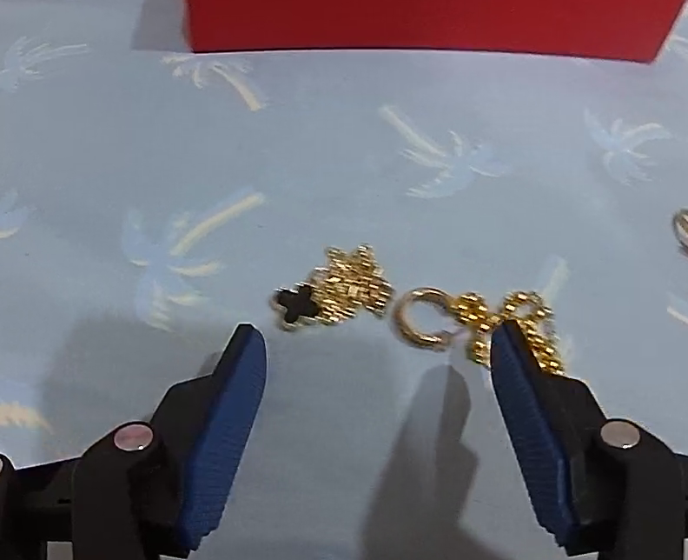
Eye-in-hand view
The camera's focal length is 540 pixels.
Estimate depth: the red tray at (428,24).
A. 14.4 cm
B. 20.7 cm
B
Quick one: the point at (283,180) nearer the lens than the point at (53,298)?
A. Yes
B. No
B
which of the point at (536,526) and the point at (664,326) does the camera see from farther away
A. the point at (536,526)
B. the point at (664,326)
B
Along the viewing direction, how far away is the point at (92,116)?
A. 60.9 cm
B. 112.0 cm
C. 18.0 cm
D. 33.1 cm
C
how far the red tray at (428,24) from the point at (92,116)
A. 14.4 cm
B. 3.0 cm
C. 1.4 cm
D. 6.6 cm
A
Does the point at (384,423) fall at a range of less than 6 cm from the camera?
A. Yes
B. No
B
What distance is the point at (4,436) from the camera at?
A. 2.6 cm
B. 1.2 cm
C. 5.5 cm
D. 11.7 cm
D
